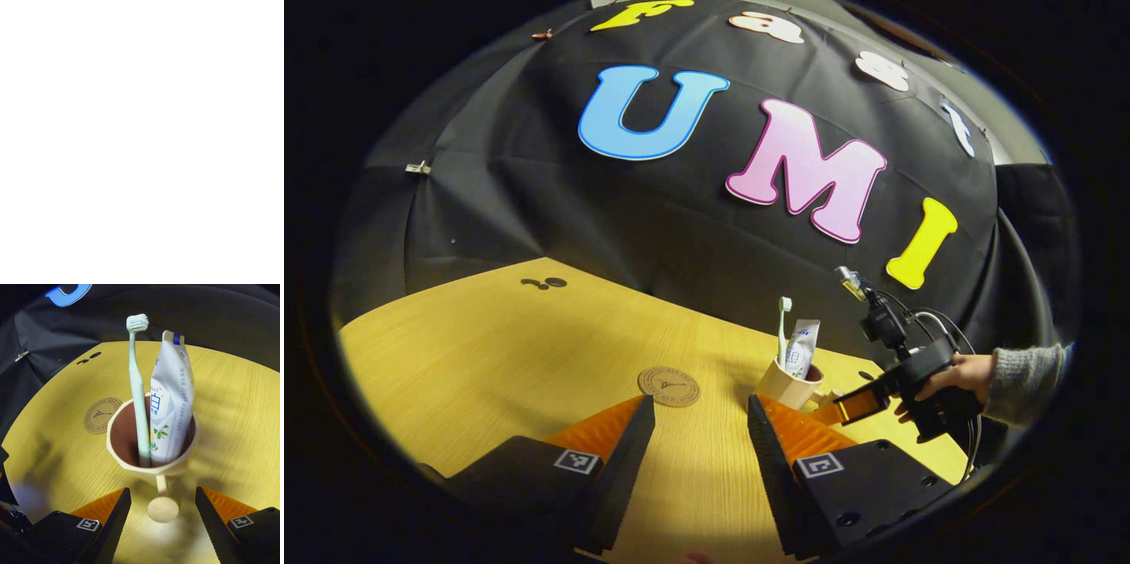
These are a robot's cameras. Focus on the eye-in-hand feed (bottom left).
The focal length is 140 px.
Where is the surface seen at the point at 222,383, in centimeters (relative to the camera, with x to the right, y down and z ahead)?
(16.0, -9.4, 22.8)

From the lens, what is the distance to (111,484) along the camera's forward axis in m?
0.18

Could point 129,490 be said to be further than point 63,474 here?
No

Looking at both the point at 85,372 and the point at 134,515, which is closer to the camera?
the point at 134,515

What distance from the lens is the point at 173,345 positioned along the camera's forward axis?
0.245ft

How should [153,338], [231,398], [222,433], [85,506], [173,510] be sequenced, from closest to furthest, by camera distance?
[173,510] < [85,506] < [222,433] < [231,398] < [153,338]

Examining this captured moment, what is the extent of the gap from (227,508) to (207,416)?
0.528 ft

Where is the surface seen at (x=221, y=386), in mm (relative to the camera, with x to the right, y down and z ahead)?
(154, -85, 224)

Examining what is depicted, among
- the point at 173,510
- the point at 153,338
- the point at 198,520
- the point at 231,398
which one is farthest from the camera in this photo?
the point at 153,338

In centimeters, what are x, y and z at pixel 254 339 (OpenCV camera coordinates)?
(25.0, -23.1, 17.4)

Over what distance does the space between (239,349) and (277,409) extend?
8.26 inches

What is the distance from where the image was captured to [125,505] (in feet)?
0.36

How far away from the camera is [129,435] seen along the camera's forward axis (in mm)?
143

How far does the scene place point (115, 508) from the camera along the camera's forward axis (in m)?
0.09

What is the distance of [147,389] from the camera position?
273 millimetres

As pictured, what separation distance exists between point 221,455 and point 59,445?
306mm

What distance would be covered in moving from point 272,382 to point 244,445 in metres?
0.21

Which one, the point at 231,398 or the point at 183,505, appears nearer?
the point at 183,505

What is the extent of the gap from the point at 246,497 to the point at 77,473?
266mm

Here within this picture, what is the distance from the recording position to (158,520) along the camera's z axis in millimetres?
65

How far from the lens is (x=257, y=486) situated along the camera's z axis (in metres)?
0.12

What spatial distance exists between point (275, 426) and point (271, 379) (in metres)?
0.16

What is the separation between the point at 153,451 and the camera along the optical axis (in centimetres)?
12.9
